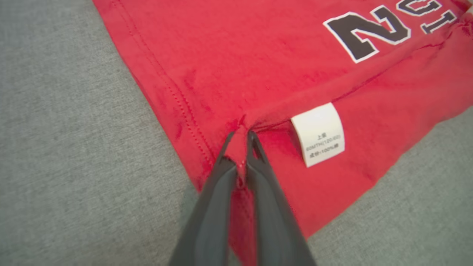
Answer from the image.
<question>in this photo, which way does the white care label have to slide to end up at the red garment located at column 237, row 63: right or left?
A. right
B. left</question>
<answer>B</answer>
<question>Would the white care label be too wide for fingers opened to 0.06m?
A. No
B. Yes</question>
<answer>A</answer>
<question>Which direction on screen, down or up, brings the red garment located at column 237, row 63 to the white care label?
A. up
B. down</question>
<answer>B</answer>
